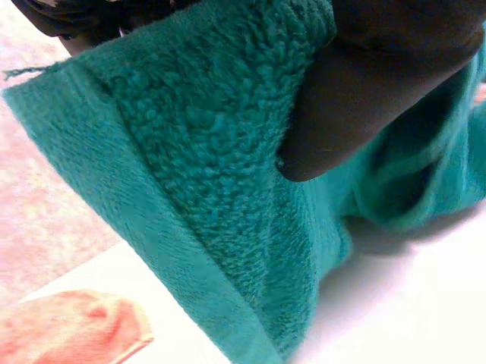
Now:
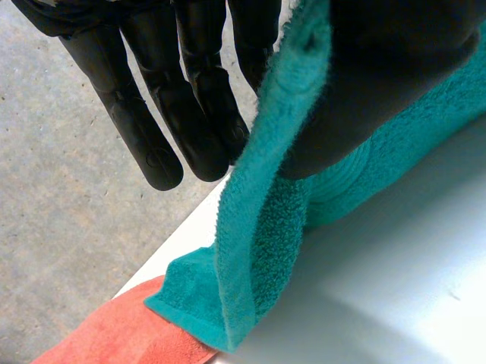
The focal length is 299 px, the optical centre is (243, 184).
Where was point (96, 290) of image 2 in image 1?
[20, 281]
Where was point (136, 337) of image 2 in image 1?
[38, 342]
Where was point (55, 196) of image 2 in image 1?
[12, 183]
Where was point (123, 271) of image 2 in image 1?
[53, 270]
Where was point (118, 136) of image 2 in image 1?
hidden
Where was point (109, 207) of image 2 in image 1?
[62, 207]
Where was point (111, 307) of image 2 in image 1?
[26, 307]
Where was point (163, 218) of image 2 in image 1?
[108, 232]
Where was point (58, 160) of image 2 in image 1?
[28, 152]
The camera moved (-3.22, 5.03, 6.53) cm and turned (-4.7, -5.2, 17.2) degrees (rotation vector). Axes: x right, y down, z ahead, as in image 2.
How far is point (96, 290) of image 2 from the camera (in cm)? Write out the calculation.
In image 1: (20, 281)
Lens distortion: small
Without the rotation = (20, 281) rotated by (4.7, 5.2, -17.2) degrees = (96, 303)
Shift in y = 303 - 290 = 13 px
Pixels from centre = 303 - 184 = 119 px
Depth = (focal length * move down - pixels from centre * move ahead) / shift = (299 * 5.03 - 119 * 6.53) / 13 = (1503.97 - 777.07) / 13 = 726.9 / 13 = 55.9 cm
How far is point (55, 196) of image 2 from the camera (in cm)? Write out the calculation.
In image 1: (12, 183)
Lens distortion: small
Without the rotation = (12, 183) rotated by (4.7, 5.2, -17.2) degrees = (59, 220)
Shift in y = 220 - 196 = 24 px
Pixels from centre = 220 - 184 = 36 px
Depth = (focal length * move down - pixels from centre * move ahead) / shift = (299 * 5.03 - 36 * 6.53) / 24 = (1503.97 - 235.08) / 24 = 1268.89 / 24 = 52.9 cm
